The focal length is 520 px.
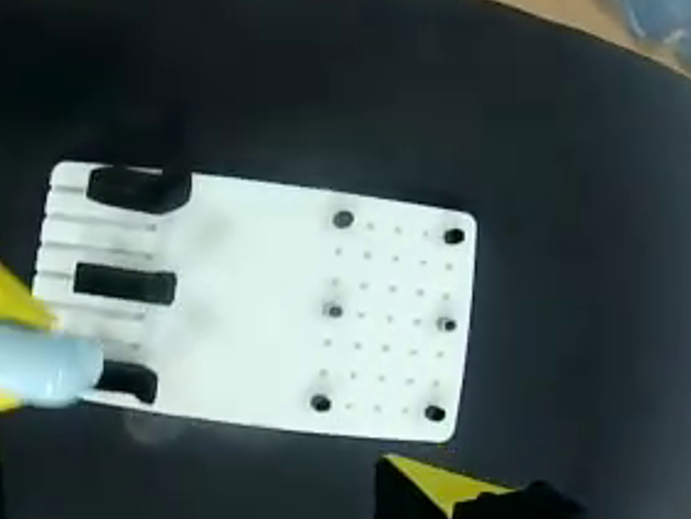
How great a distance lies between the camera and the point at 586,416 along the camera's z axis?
375 millimetres

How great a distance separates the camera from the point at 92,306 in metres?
0.302

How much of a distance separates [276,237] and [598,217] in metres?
0.267

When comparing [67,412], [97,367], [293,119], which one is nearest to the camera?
[97,367]

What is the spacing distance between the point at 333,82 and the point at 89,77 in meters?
0.176

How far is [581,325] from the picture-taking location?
38.1 centimetres

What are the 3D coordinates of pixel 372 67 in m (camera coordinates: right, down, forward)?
(0.025, -0.141, 0.370)

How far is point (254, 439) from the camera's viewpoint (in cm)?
32.0

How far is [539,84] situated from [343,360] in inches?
10.93

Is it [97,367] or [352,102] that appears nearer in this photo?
[97,367]

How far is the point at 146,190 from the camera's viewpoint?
0.292m

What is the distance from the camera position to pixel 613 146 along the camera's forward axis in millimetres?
411

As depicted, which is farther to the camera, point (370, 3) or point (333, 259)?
point (370, 3)

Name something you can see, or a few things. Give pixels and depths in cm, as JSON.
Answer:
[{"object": "board", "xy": [264, 303], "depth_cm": 32.6}, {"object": "case", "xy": [25, 365], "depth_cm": 14.4}]

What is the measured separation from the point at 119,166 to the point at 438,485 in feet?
0.999

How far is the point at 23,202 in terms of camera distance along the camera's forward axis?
0.999 feet

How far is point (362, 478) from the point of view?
1.089ft

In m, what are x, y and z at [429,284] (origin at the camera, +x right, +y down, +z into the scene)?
(0.057, 0.016, 0.352)
